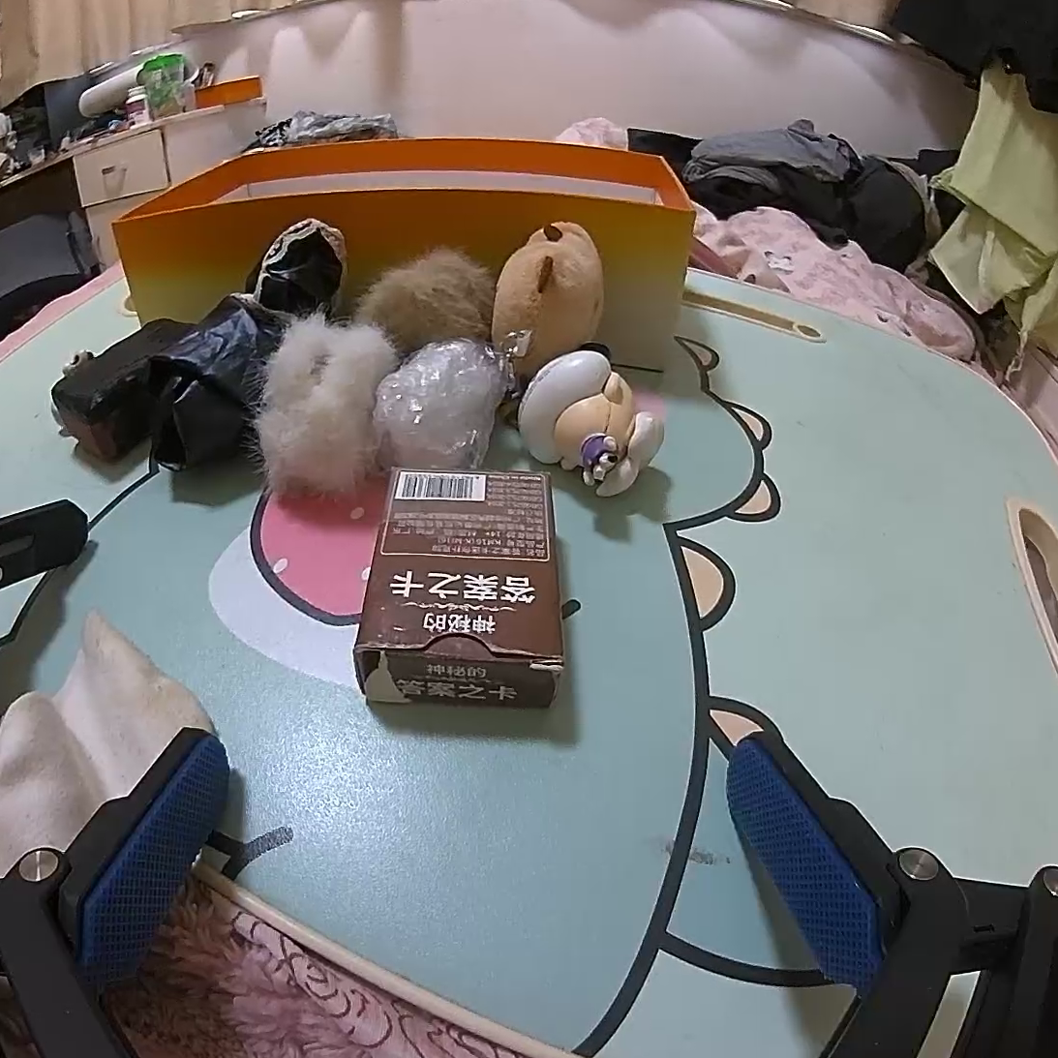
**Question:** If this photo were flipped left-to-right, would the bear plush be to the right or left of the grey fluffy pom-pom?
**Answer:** left

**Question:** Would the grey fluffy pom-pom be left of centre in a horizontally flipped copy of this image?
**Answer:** no

